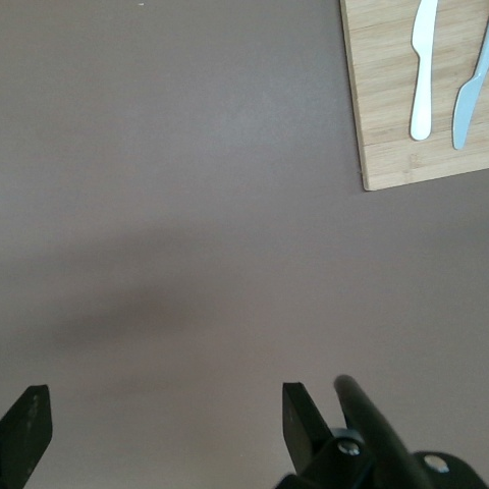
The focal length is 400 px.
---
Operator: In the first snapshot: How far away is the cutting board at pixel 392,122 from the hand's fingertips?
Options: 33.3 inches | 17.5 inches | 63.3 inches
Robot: 17.5 inches
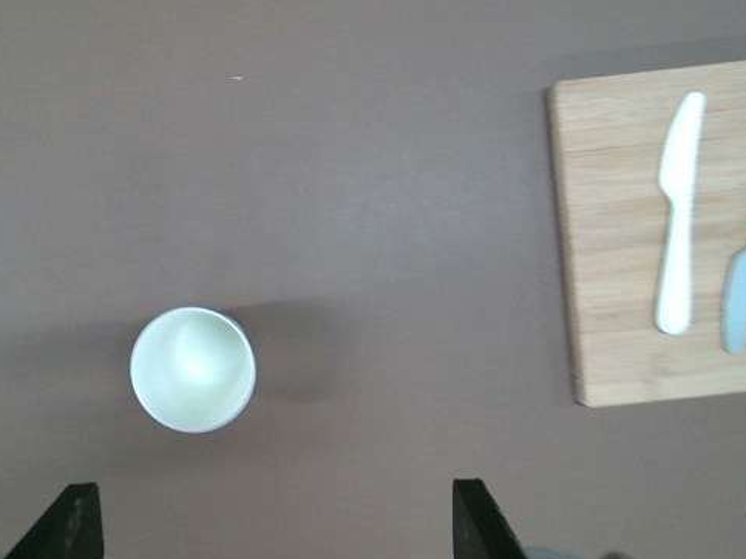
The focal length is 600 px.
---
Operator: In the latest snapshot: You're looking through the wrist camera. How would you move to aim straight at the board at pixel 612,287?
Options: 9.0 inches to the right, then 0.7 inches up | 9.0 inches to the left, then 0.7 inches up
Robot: 9.0 inches to the right, then 0.7 inches up
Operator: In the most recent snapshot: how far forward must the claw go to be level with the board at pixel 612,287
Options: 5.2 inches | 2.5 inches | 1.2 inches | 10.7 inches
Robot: 10.7 inches
